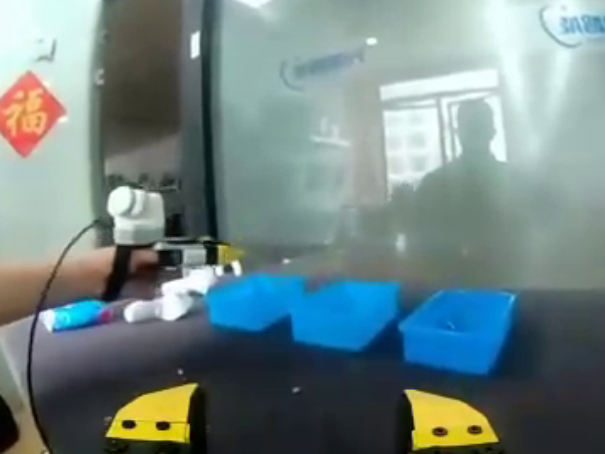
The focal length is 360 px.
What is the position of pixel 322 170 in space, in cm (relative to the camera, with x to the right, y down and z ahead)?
(4.9, -13.7, 86.1)

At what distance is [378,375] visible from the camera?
15.02 inches

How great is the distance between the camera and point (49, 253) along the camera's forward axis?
4.783 ft

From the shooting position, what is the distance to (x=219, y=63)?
1.033 m

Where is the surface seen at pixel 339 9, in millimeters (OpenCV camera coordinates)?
(89, -536, 765)

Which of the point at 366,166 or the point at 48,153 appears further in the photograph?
the point at 48,153

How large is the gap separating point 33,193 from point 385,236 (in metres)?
1.626

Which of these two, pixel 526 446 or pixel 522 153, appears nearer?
pixel 526 446

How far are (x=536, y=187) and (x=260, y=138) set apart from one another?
0.704 meters

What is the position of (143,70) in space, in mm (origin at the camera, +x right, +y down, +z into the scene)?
(-706, -690, 1369)

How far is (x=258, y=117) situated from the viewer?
3.150 ft

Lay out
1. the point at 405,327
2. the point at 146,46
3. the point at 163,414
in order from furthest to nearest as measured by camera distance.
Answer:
the point at 146,46
the point at 405,327
the point at 163,414

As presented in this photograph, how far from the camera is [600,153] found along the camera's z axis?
1.611 feet

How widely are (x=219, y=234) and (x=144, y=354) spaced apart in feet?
2.204

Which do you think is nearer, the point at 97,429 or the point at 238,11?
the point at 97,429

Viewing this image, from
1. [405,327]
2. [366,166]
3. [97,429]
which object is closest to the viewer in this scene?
[97,429]

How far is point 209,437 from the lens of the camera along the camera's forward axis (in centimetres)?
27.9

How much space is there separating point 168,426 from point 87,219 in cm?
187.1

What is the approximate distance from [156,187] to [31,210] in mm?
720

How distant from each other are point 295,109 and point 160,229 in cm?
56.4

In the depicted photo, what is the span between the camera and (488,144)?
2.052 feet

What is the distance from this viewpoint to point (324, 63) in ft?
2.671

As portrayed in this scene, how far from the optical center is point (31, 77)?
4.297 ft
